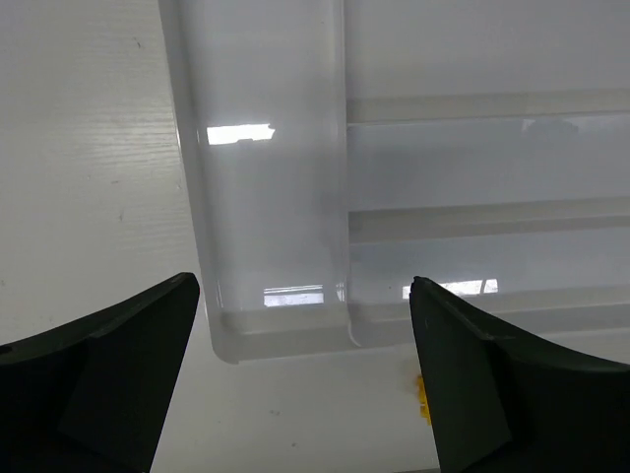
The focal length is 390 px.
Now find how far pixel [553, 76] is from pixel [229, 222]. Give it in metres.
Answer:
around 0.257 m
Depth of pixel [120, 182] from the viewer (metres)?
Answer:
around 0.280 m
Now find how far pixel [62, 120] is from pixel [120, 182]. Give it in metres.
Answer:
around 0.055 m
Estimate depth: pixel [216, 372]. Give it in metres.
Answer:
around 0.331 m
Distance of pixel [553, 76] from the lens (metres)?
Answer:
around 0.273 m
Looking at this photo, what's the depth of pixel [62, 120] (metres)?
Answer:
around 0.266 m
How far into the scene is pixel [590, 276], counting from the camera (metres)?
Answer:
around 0.321 m
